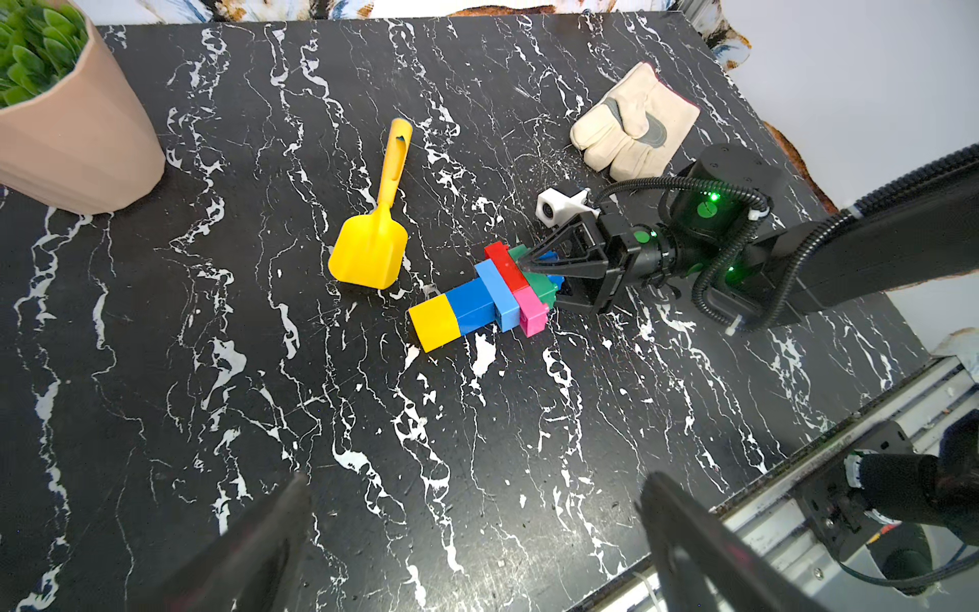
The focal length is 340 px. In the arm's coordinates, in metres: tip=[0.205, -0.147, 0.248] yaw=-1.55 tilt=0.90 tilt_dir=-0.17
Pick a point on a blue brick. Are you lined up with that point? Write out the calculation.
Blue brick: at (508, 309)
Where the gripper would land if it went straight down: (417, 468)
Error right in the image ≈ 0.071 m
Error up in the image ≈ 0.128 m
Image right, in the arm's axes = (cos(yaw), sin(yaw)) = (cos(-1.55), sin(-1.55)) = (0.021, -1.000)
Image up, in the arm's axes = (-sin(yaw), cos(yaw)) = (1.000, 0.021)
Move = error right · image right + error up · image up = 0.071 · (0.021, -1.000) + 0.128 · (1.000, 0.021) = (0.129, -0.068) m
Goal = tip + move = (0.205, -0.147) + (0.129, -0.068) = (0.334, -0.215) m
Distance to move = √(0.129² + (-0.068)²) = 0.146 m
Lined up (within 0.02 m)? 0.146 ≥ 0.02, so no
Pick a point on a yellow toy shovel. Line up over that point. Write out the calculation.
Yellow toy shovel: at (368, 249)
Where the gripper would land if it went straight down: (417, 468)
Error right in the image ≈ -0.062 m
Error up in the image ≈ 0.187 m
Image right, in the arm's axes = (cos(yaw), sin(yaw)) = (cos(-1.55), sin(-1.55)) = (0.021, -1.000)
Image up, in the arm's axes = (-sin(yaw), cos(yaw)) = (1.000, 0.021)
Move = error right · image right + error up · image up = -0.062 · (0.021, -1.000) + 0.187 · (1.000, 0.021) = (0.186, 0.066) m
Goal = tip + move = (0.205, -0.147) + (0.186, 0.066) = (0.391, -0.081) m
Distance to move = √(0.186² + 0.066²) = 0.197 m
Lined up to begin with (within 0.02 m)? 0.197 ≥ 0.02, so no
